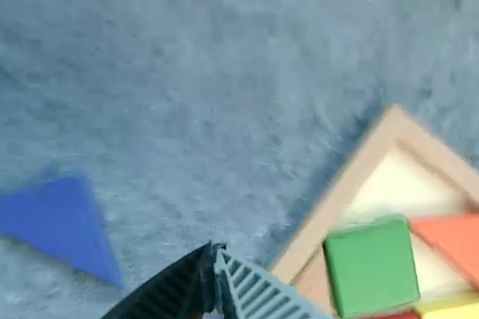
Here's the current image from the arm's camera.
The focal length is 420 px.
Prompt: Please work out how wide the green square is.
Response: 4 centimeters.

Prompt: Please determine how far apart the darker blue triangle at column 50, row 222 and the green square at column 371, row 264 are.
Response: 13 centimeters.

